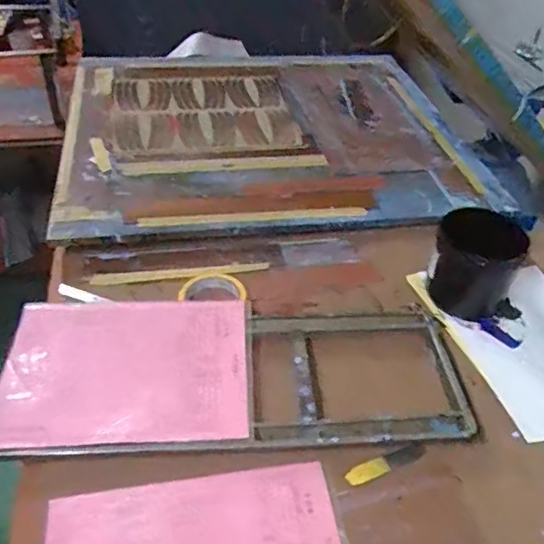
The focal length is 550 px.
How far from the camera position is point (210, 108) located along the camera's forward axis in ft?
3.99

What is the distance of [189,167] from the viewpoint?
1.02 meters

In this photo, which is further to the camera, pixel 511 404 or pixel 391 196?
pixel 391 196

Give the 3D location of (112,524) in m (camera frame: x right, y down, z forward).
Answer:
(-0.167, 0.263, 0.576)

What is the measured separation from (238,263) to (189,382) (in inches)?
10.25

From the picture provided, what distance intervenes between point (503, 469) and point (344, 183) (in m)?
0.57

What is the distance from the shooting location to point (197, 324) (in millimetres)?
749

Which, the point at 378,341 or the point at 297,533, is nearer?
the point at 297,533

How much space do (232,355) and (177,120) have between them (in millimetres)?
699

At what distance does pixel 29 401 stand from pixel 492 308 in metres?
0.66

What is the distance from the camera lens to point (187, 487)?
604 millimetres

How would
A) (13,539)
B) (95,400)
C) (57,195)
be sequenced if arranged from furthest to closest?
1. (57,195)
2. (95,400)
3. (13,539)

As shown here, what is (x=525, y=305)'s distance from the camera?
2.732ft

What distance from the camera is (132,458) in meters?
0.62

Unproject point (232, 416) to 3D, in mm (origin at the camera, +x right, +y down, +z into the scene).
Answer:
(-46, 169, 645)

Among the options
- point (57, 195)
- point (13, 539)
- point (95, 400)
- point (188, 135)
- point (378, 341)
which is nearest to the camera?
point (13, 539)

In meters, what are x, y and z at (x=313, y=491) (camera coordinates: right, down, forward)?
(0.045, 0.240, 0.604)

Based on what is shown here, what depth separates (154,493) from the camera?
1.969 ft

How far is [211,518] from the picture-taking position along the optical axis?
0.58 metres

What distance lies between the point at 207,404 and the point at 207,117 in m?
0.75

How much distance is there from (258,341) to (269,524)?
235mm

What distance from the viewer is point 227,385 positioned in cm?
67.9

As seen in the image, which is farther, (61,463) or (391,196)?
(391,196)
